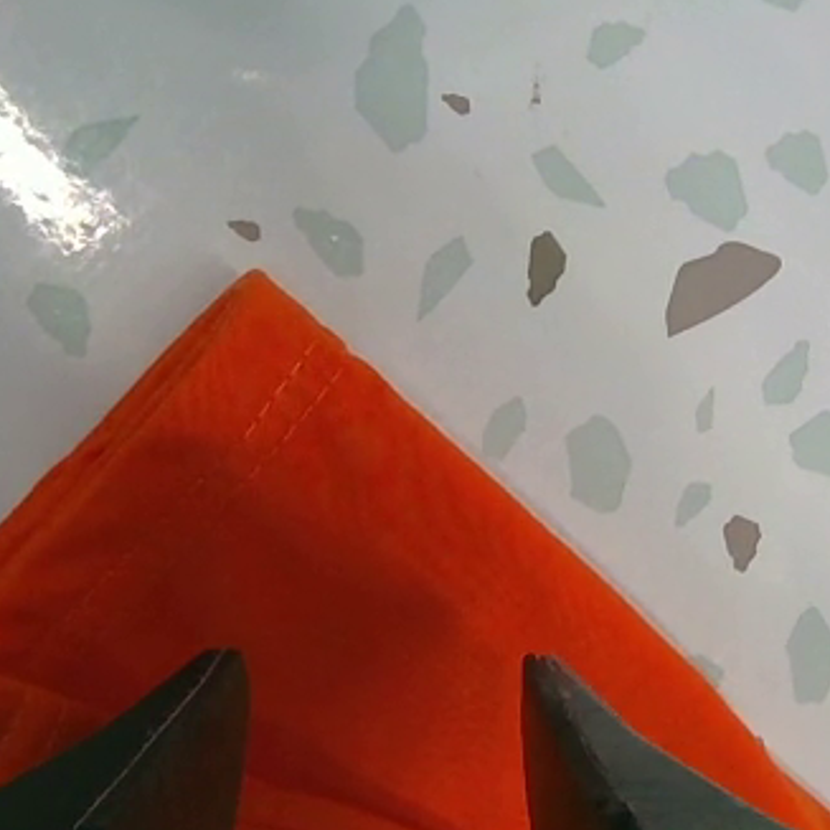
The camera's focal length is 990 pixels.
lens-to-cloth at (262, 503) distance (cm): 16
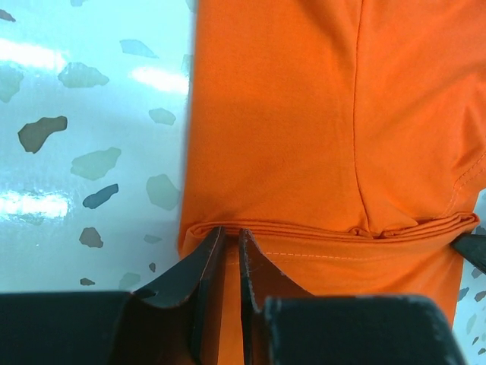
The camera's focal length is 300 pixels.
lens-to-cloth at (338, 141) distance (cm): 16
